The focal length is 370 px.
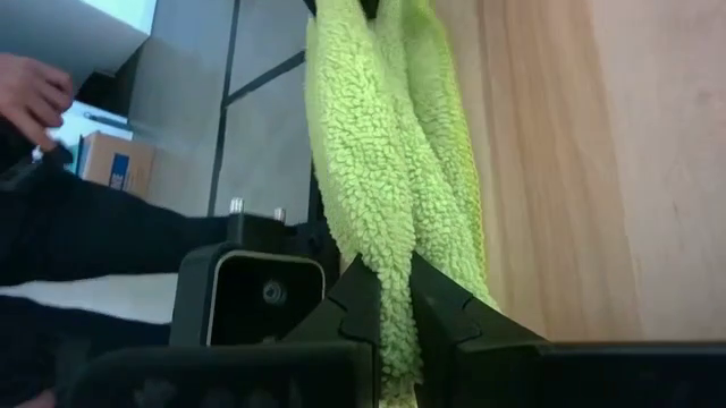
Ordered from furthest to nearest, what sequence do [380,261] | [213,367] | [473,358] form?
1. [380,261]
2. [473,358]
3. [213,367]

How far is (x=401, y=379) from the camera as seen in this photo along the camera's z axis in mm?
82

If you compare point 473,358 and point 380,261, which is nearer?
point 473,358

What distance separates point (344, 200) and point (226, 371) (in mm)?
69

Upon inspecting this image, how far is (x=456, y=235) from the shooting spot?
0.354 ft

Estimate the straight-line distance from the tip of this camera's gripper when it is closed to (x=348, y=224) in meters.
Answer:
0.022

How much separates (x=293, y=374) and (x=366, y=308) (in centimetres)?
3.6

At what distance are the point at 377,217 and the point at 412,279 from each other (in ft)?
0.062

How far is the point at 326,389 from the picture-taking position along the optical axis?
3.5cm

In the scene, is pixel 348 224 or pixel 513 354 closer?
pixel 513 354

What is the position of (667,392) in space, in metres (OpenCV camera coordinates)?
(0.030, 0.018, 0.035)

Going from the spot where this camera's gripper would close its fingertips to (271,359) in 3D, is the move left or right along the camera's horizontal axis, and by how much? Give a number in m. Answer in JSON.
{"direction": "left", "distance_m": 0.019}

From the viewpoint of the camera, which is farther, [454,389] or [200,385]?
[454,389]

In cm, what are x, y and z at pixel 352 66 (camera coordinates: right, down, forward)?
(-0.2, -4.4, 11.6)

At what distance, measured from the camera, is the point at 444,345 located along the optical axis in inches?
2.58

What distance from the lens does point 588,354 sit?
0.034m

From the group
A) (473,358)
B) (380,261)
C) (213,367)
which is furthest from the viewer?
(380,261)

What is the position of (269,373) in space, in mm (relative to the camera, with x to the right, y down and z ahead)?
(-8, 16, 34)

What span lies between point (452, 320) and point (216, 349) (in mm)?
44

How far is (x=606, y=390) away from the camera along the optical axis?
0.116ft

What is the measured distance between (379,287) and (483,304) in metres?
0.022

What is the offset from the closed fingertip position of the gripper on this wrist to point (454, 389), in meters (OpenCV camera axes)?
(0.005, 0.013, -0.047)

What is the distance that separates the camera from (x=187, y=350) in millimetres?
34

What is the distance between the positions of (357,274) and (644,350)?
5.8cm

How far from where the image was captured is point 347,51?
11.8cm

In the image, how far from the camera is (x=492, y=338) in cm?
6.0
